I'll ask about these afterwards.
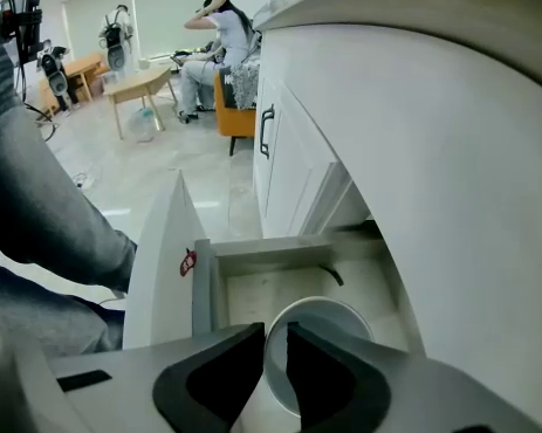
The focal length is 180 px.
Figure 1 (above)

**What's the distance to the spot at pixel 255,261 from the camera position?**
17.1 cm

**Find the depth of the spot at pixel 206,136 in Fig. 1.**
130.9 cm

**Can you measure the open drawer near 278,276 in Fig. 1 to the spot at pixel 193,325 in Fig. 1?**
11.7 cm

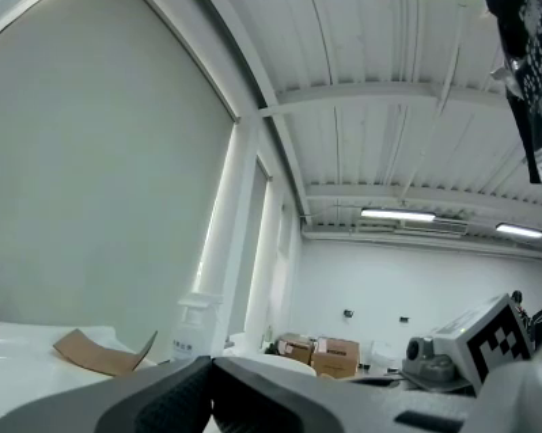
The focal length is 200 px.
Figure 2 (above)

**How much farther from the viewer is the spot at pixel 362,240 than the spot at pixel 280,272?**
120.6 cm

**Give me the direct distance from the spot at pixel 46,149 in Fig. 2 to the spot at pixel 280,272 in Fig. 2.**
326.0 cm

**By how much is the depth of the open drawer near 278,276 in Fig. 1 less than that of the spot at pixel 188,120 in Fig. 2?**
108.5 cm

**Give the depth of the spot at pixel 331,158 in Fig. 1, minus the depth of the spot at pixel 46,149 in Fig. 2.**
-31.0 cm

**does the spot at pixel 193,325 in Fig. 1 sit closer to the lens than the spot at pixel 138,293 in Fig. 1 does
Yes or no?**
no

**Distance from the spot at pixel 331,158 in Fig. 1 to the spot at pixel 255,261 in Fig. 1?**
11.8 cm

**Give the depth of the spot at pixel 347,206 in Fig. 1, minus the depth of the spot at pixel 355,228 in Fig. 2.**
-434.7 cm

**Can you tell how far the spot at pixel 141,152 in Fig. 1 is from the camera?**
116.8 cm

